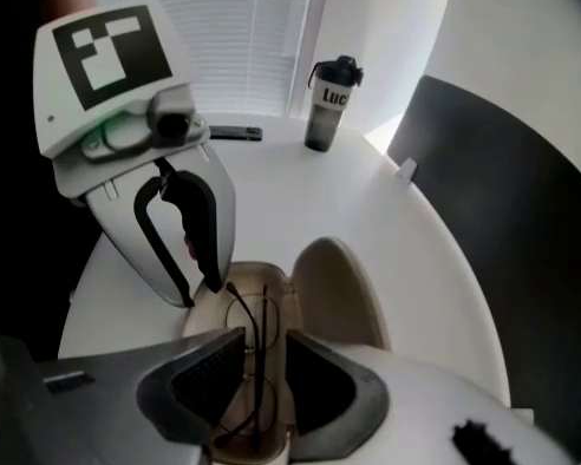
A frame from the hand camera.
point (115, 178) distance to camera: 72 millimetres
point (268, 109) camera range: 589 millimetres
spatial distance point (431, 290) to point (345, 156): 356 millimetres
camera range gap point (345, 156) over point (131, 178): 357 millimetres
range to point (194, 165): 109 millimetres
